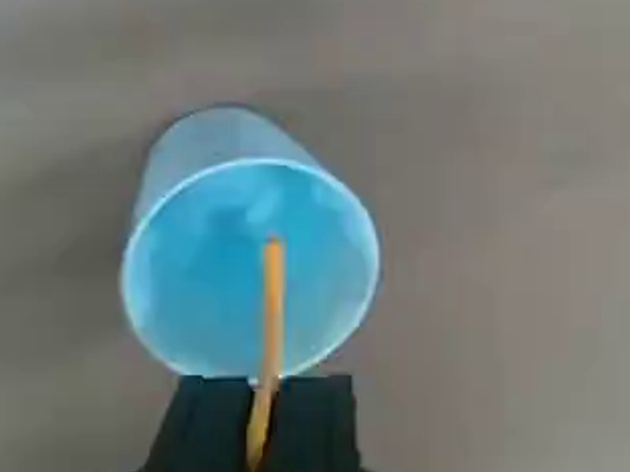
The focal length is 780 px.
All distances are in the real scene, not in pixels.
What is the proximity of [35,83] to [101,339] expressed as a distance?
10.7cm

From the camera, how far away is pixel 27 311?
1.014 ft

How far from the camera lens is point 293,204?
0.29 m

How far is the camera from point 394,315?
34.7cm

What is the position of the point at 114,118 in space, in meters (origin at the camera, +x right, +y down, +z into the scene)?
(-0.074, -0.044, 0.287)

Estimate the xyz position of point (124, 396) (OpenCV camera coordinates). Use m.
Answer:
(-0.080, 0.067, 0.333)

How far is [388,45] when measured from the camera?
0.979 ft

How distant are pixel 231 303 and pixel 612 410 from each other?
0.741 feet

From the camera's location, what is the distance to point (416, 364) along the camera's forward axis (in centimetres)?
36.0

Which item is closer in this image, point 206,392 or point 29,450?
point 206,392

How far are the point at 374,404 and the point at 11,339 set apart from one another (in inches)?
6.29

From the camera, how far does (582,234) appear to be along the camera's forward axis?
35.2 centimetres

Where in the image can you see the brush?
(273, 327)

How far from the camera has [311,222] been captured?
283 mm

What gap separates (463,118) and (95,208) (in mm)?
150

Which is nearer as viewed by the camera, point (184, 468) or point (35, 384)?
point (184, 468)

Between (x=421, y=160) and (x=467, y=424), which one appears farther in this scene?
(x=467, y=424)

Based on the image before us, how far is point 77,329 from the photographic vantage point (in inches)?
12.46
